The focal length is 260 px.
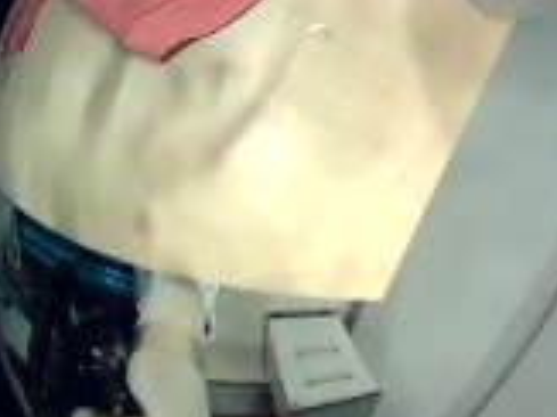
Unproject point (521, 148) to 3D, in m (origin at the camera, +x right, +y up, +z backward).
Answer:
(0.722, 0.196, -0.533)

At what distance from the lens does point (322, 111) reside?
0.312m

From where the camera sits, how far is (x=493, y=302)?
0.565 m

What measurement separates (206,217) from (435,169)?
0.340m

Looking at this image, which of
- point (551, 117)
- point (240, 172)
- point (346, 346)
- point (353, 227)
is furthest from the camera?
point (346, 346)

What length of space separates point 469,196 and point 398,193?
0.588 m

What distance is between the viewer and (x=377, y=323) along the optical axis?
1133 millimetres

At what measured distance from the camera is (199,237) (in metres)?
0.364

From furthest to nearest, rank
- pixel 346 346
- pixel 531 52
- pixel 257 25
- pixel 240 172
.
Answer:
pixel 346 346, pixel 531 52, pixel 240 172, pixel 257 25

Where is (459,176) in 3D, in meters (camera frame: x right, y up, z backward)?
(0.649, 0.123, -0.783)

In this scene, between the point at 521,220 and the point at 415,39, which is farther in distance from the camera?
the point at 521,220

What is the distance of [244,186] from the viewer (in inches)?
13.48

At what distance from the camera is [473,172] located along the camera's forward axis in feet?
2.361

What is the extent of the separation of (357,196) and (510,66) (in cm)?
90.1

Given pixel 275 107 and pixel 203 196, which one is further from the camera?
pixel 203 196

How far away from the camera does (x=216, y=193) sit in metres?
0.344

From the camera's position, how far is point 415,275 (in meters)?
0.934

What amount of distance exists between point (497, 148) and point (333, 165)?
2.343 ft

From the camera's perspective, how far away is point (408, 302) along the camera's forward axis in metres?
0.949

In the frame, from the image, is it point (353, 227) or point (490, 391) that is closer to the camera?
point (353, 227)

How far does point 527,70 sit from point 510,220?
581 mm

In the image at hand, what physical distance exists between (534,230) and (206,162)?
0.792 meters

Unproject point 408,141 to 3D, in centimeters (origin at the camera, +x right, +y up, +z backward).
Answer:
(17.7, 9.8, -33.2)
